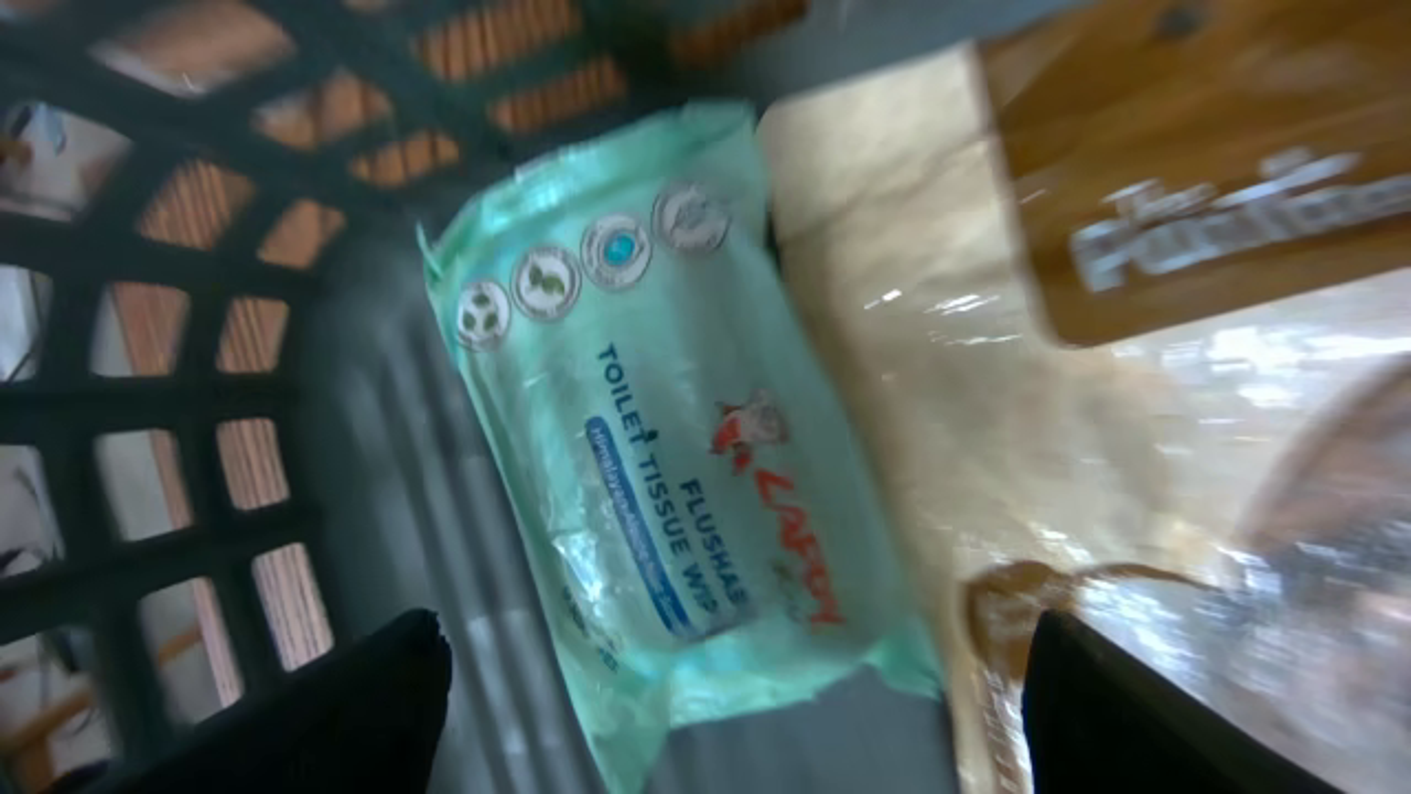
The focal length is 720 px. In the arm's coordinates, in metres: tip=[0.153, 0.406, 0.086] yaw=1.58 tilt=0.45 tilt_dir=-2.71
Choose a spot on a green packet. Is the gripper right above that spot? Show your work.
Green packet: pixel (722, 583)
Spot straight below the gripper: (741, 575)
Error right in the picture ≈ -0.003 m
Error up in the picture ≈ -0.002 m
Picture right, in the arm's axes = (cos(yaw), sin(yaw)) = (cos(1.58), sin(1.58)) = (-0.009, 1.000)
Picture up, in the arm's axes = (-sin(yaw), cos(yaw)) = (-1.000, -0.009)
Move = error right × picture right + error up × picture up = -0.003 × (-0.009, 1.000) + (-0.002) × (-1.000, -0.009) = (0.002, -0.003) m
Goal = tip + move = (0.153, 0.406) + (0.002, -0.003) = (0.155, 0.403) m
Distance to move = √(0.002² + (-0.003)²) = 0.004 m
Lined up (within 0.02 m)? 0.004 < 0.02, so yes
